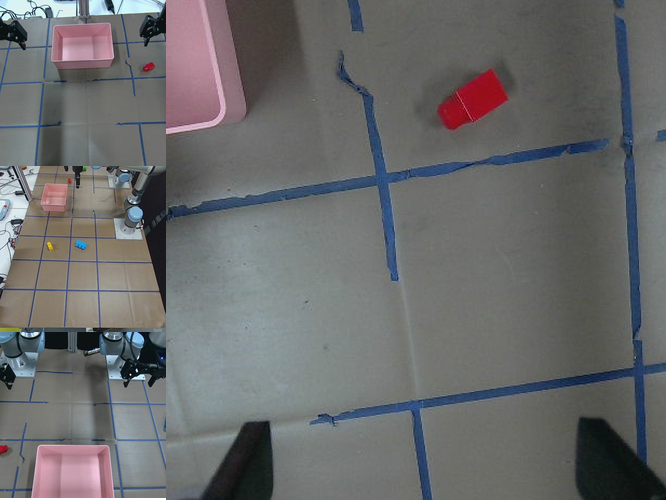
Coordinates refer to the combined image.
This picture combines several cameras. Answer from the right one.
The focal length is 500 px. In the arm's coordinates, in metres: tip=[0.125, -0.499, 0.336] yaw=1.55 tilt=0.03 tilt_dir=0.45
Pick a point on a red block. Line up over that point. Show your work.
Red block: pixel (474, 98)
Where the gripper would land: (392, 261)
Gap right in the image ≈ 0.074 m
Gap up in the image ≈ 0.149 m
Image right, in the arm's axes = (cos(yaw), sin(yaw)) = (cos(1.55), sin(1.55)) = (0.021, 1.000)
Image up, in the arm's axes = (-sin(yaw), cos(yaw)) = (-1.000, 0.021)
Move = gap right × image right + gap up × image up = 0.074 × (0.021, 1.000) + 0.149 × (-1.000, 0.021) = (-0.147, 0.077) m
Goal = tip + move = (0.125, -0.499) + (-0.147, 0.077) = (-0.022, -0.422) m
Length of the move = √((-0.147)² + 0.077²) = 0.166 m
Lined up before the move (within 0.02 m)? 0.166 ≥ 0.02, so no
